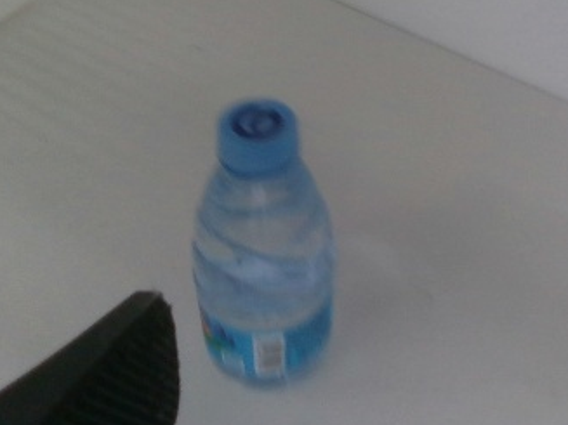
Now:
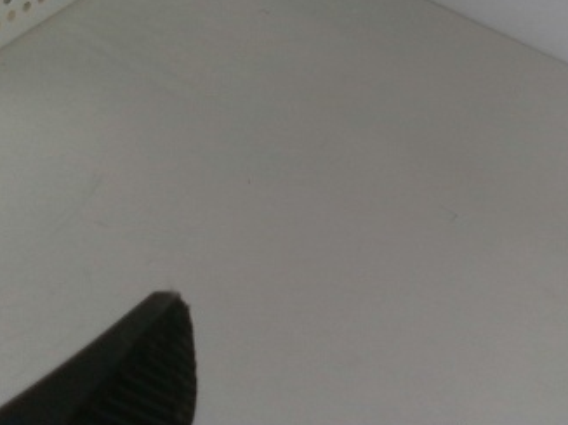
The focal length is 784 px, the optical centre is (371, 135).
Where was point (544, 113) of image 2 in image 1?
[533, 166]
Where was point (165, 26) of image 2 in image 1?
[78, 73]
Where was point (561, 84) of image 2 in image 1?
[550, 128]
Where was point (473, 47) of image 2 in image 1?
[445, 86]
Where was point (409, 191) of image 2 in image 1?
[376, 276]
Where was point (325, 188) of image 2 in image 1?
hidden
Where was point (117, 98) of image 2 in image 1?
[14, 167]
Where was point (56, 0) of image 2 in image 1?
out of view
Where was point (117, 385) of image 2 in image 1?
on the gripper
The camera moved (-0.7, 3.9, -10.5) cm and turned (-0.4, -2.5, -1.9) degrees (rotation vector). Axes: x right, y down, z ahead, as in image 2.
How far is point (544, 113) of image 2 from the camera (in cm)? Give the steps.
Match in image 1: (533, 166)
Lens distortion: small
With the camera's turn undone = (533, 166) rotated by (0.4, 2.5, 1.9) degrees = (568, 167)
Shift in y = 167 − 113 = 54 px
Pixels from centre = 167 − 135 = 32 px
Depth = (focal length × move down − pixels from centre × move ahead) / shift = (784 × 3.9 − 32 × (-10.5)) / 54 = (3057.6 − (-336)) / 54 = 3393.6 / 54 = 62.8 cm
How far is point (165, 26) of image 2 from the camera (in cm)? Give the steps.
Match in image 1: (78, 73)
Lens distortion: small
With the camera's turn undone = (78, 73) rotated by (0.4, 2.5, 1.9) degrees = (118, 59)
Shift in x = 118 − 165 = -47 px
Pixels from centre = 118 − 371 = -253 px
Depth = (focal length × move right − pixels from centre × move ahead) / shift = (784 × (-0.7) − (-253) × (-10.5)) / (-47) = (-548.8 − 2656.5) / (-47) = -3205.3 / (-47) = 68.2 cm
